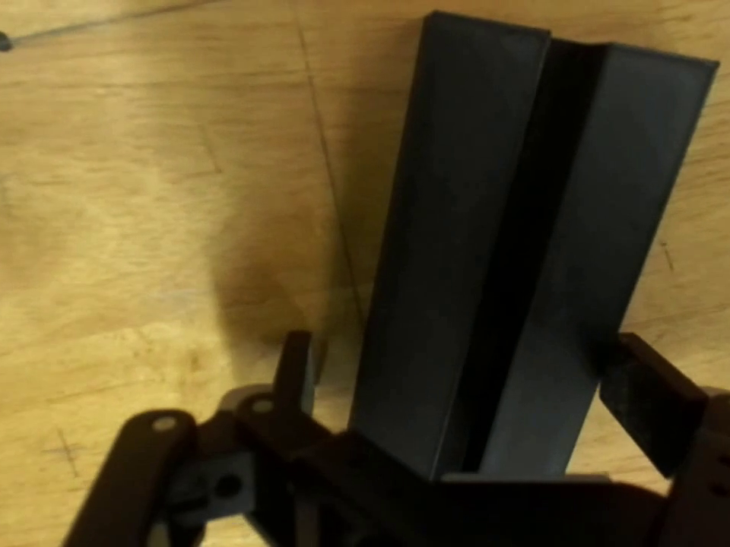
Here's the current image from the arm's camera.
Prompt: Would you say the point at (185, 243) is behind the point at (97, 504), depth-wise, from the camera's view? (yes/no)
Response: Yes

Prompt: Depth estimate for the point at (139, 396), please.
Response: 6.5 in

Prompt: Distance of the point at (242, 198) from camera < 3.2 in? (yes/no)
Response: No

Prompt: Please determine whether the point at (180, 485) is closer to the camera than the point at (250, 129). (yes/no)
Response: Yes

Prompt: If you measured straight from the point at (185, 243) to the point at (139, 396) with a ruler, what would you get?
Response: 2.0 in

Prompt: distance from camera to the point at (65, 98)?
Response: 5.3 in

